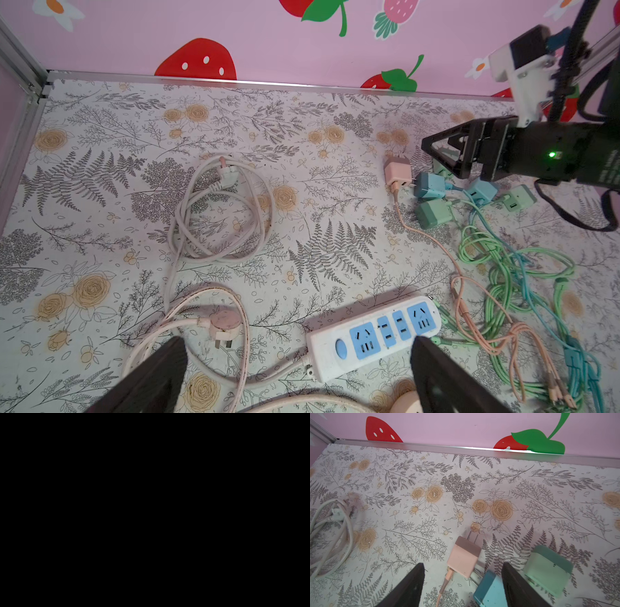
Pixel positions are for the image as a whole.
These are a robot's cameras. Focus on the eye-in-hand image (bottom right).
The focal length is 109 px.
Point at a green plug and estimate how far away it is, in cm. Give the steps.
Location: (548, 572)
Opposite edges: (539, 585), (558, 554)
Size in the image = sqrt((558 - 539)^2 + (585 - 554)^2) = 36 px
Physical size ≈ 4.6 cm
Distance = focal length * physical size / size in the image = 109 * 4.6 / 36 = 13.9 cm
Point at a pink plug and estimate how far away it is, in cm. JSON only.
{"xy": [463, 558], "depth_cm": 16.6}
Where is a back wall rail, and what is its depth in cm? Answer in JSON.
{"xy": [477, 449], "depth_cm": 27.8}
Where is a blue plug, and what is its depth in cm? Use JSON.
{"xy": [490, 589], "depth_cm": 14.5}
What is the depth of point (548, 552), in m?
0.15
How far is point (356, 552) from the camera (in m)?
0.23
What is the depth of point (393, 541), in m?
0.22
